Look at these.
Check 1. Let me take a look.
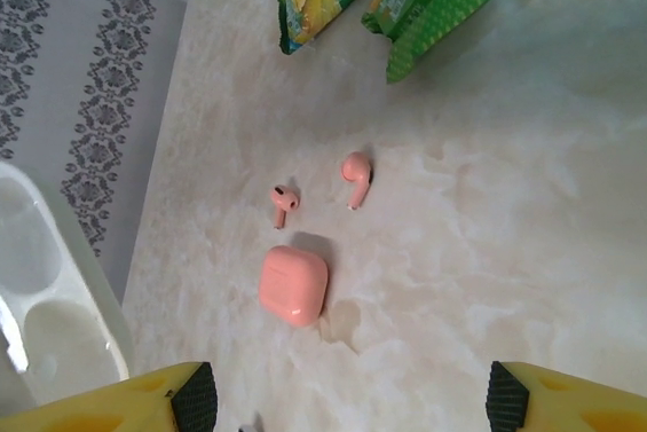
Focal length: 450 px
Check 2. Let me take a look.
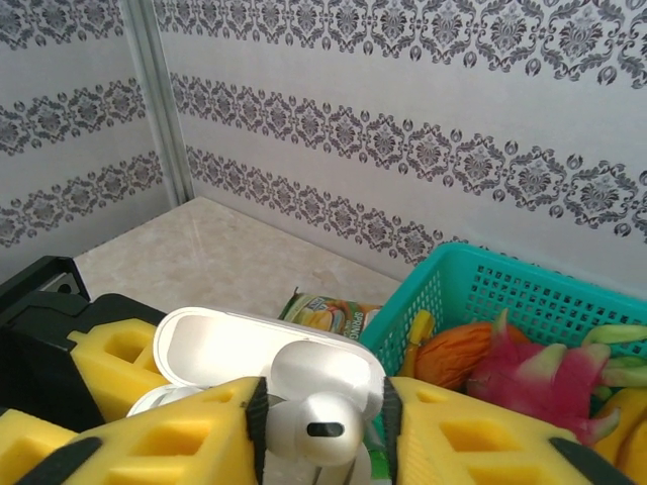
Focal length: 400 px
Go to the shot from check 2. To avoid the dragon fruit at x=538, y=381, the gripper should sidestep left.
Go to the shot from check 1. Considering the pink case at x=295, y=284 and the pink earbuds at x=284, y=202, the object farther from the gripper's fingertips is the pink earbuds.
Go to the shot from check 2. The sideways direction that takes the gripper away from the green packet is left.
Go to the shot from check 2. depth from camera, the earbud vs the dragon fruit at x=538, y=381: closer
